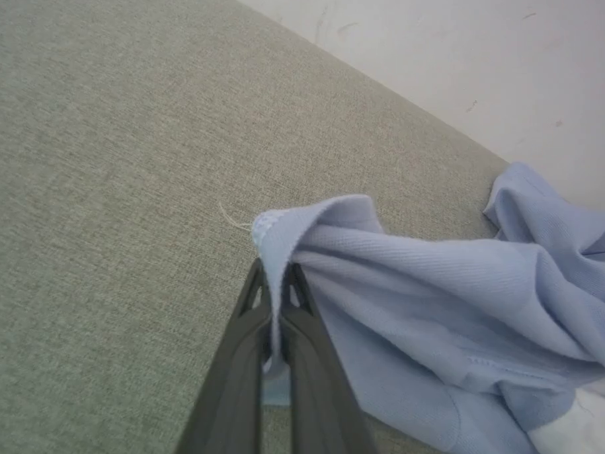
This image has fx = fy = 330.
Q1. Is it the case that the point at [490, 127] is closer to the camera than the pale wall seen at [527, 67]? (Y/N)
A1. N.

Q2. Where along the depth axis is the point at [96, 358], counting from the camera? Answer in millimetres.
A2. 117 millimetres.

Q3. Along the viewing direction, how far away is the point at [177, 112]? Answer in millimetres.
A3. 193 millimetres.

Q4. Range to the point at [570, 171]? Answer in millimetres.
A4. 554 millimetres.

